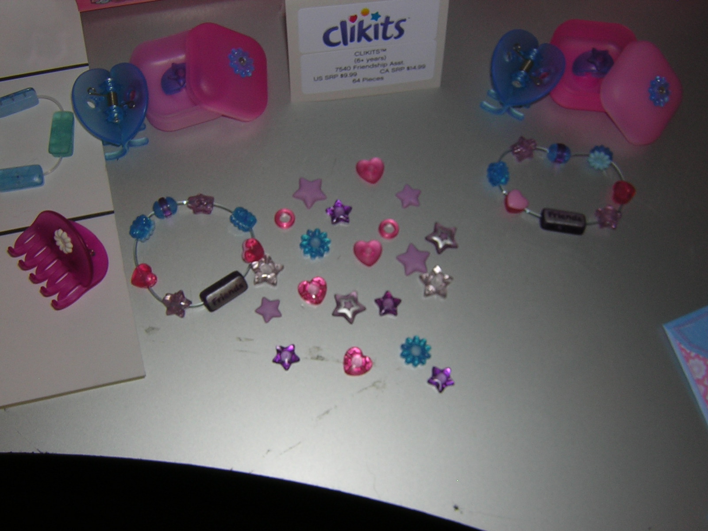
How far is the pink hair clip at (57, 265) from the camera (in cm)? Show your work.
Edge pixels: (36, 216), (94, 286)
Actual span ≈ 4.2 cm
Apparent span = √((94 − 36)² + (286 − 216)²) = 91 px
Focal length ≈ 960 px
Depth = focal length × actual span ÷ apparent span = 960 × 4.2 ÷ 91 = 44.3 cm
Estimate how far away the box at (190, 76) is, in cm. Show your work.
Edge pixels: (130, 61), (266, 61)
Actual span ≈ 6.8 cm
Apparent span = 266 − 130 = 136 px
Depth = focal length × actual span ÷ apparent span = 960 × 6.8 ÷ 136 = 48.0 cm
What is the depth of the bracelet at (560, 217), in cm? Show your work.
Edge pixels: (486, 175), (636, 191)
Actual span ≈ 7.6 cm
Apparent span = √((636 − 486)² + (191 − 175)²) = 151 px
Depth = focal length × actual span ÷ apparent span = 960 × 7.6 ÷ 151 = 48.3 cm
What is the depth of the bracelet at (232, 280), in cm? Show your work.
Edge pixels: (133, 269), (282, 269)
Actual span ≈ 7.1 cm
Apparent span = 282 − 133 = 149 px
Depth = focal length × actual span ÷ apparent span = 960 × 7.1 ÷ 149 = 45.7 cm
